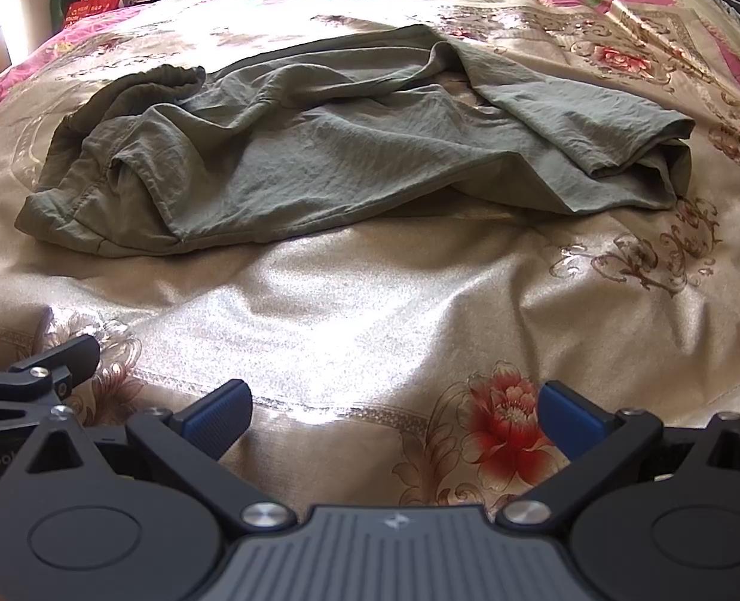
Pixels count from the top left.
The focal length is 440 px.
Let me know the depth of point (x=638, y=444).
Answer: 2.7 in
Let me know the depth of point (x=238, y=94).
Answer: 15.2 in
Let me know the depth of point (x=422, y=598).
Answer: 1.7 in
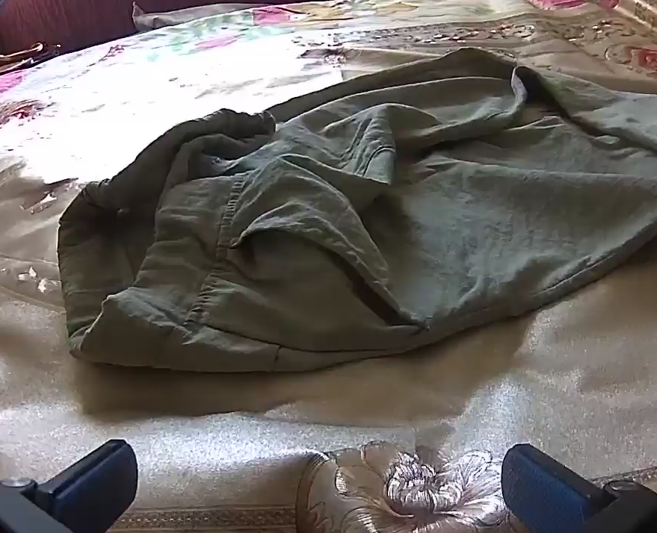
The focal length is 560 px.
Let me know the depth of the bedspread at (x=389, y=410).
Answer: 8.7 in
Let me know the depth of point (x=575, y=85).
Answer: 20.1 in
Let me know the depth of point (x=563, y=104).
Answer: 18.7 in
